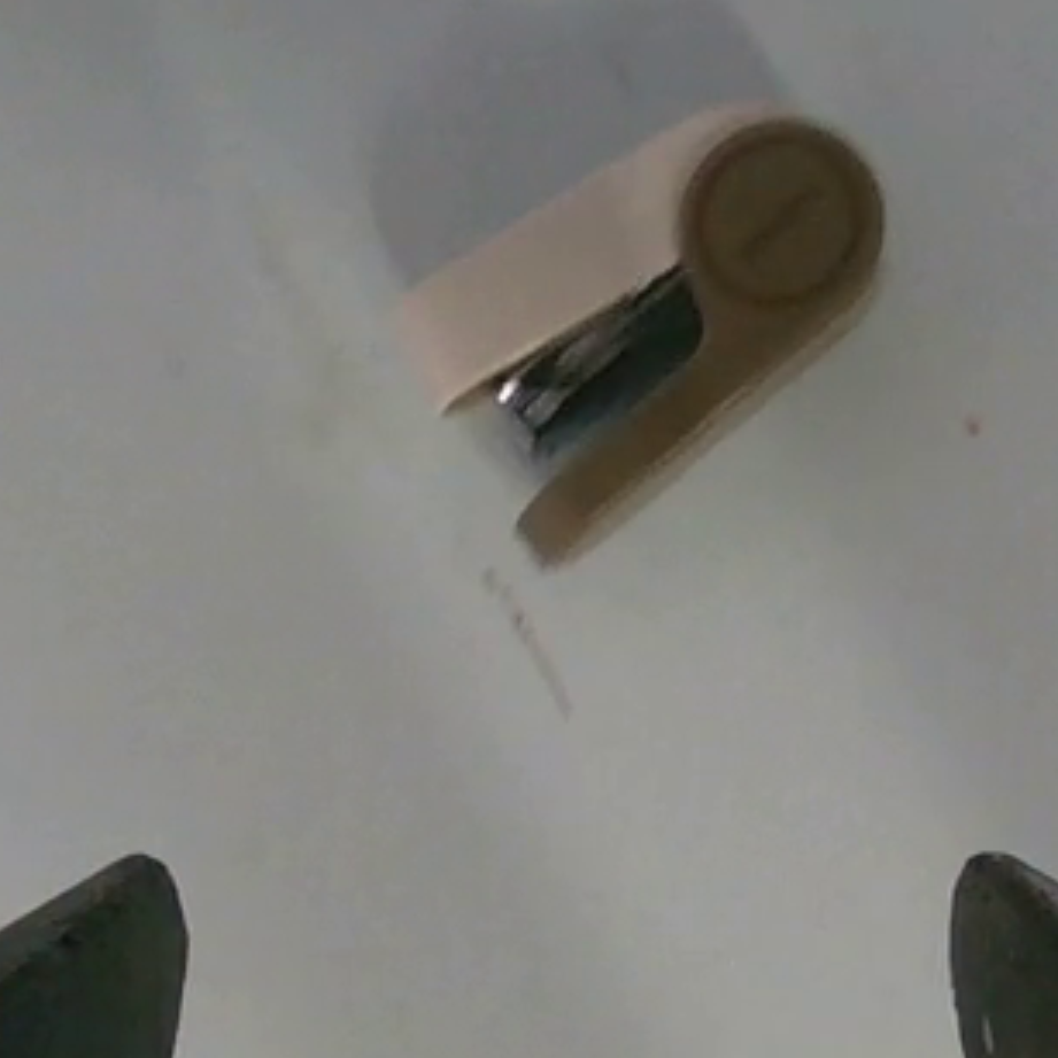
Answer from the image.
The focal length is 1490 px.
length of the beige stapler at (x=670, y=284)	2.4 in.
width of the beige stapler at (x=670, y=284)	1.5 in.
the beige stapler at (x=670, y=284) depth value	7.9 in.
